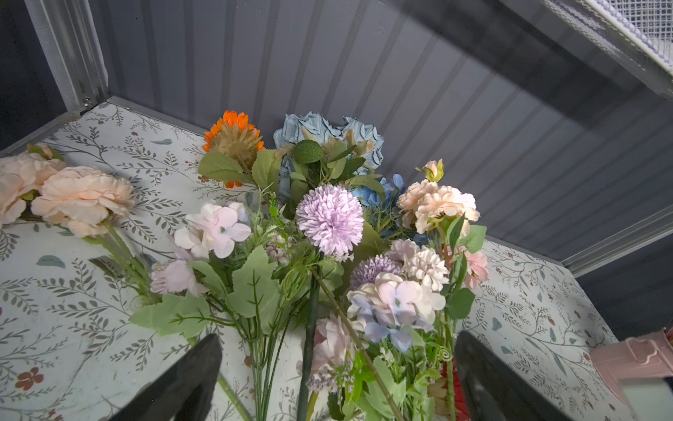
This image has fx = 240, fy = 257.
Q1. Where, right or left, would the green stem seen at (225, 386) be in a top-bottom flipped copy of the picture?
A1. left

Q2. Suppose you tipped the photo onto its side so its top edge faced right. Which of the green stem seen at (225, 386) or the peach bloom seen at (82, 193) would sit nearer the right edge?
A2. the peach bloom

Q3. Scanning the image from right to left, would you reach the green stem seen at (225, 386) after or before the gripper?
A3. after

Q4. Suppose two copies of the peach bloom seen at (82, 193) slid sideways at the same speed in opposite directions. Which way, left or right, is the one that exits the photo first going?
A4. left

